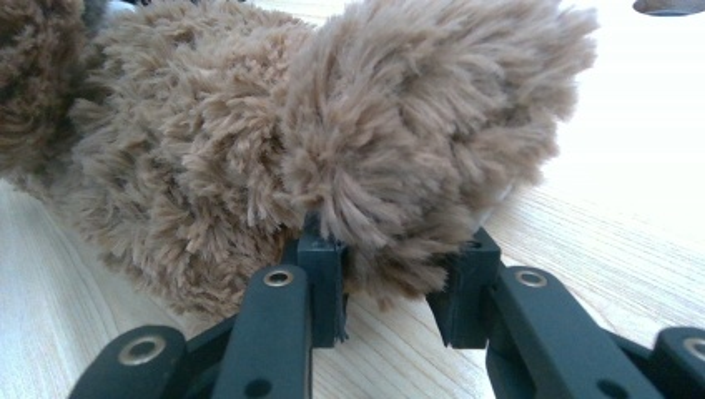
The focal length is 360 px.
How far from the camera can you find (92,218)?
0.12 m

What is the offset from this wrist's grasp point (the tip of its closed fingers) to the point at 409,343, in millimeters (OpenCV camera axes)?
(15, 52, 35)

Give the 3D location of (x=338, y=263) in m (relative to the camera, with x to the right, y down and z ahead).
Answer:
(-0.003, 0.014, 0.077)

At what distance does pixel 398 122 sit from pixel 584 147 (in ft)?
0.57

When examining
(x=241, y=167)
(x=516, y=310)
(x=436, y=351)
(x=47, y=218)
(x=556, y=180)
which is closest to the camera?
(x=516, y=310)

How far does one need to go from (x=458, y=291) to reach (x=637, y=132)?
0.19 metres

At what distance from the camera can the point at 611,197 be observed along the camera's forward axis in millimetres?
173

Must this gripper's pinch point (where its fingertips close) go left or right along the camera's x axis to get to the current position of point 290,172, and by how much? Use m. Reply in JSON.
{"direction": "left", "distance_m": 0.023}

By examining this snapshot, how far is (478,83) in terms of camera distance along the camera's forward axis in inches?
2.92

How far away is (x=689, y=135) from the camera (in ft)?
0.62

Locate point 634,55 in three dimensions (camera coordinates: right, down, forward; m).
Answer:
(0.195, -0.099, 0.247)

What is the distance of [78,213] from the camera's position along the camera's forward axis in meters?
0.13

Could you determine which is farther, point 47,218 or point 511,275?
point 47,218

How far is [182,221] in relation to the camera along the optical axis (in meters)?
0.11

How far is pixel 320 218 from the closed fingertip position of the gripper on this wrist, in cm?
3.5

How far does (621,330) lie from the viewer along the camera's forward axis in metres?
0.13

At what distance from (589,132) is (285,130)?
0.647ft

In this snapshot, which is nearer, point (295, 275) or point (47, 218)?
point (295, 275)

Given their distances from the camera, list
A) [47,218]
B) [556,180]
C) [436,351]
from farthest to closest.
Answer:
[47,218], [556,180], [436,351]

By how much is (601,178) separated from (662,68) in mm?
114

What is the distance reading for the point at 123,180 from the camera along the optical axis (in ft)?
0.38

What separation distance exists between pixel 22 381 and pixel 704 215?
0.33 meters

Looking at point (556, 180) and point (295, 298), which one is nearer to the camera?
point (295, 298)

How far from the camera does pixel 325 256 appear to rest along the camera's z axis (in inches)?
2.98

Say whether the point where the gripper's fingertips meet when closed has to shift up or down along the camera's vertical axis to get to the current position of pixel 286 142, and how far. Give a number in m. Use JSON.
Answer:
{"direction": "up", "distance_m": 0.020}

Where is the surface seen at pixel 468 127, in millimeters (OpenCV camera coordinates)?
(24, -15, 75)
